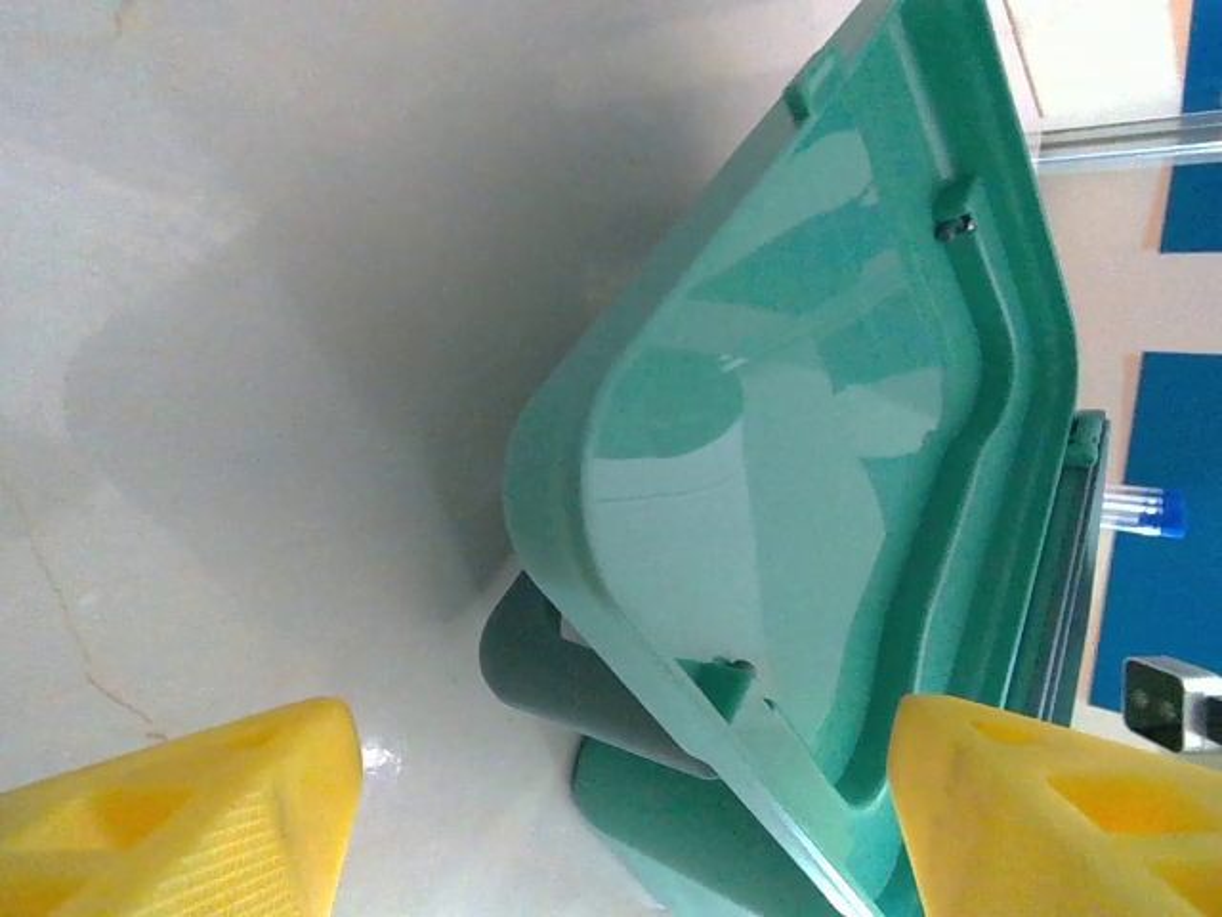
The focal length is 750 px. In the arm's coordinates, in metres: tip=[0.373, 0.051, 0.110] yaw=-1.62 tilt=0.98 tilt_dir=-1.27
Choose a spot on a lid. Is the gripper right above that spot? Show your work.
Lid: pixel (787, 467)
Spot straight below the gripper: (238, 592)
Gap right in the image ~ 0.108 m
Gap up in the image ~ 0.015 m
Image right, in the arm's axes = (cos(yaw), sin(yaw)) = (cos(-1.62), sin(-1.62)) = (-0.049, -0.999)
Image up, in the arm's axes = (-sin(yaw), cos(yaw)) = (0.999, -0.049)
Move = gap right * image right + gap up * image up = 0.108 * (-0.049, -0.999) + 0.015 * (0.999, -0.049) = (0.010, -0.109) m
New position = tip + move = (0.373, 0.051) + (0.010, -0.109) = (0.383, -0.058) m
Length of the move = sqrt(0.010**2 + (-0.109)**2) = 0.109 m
Lined up (within 0.02 m)? 0.109 >= 0.02, so no
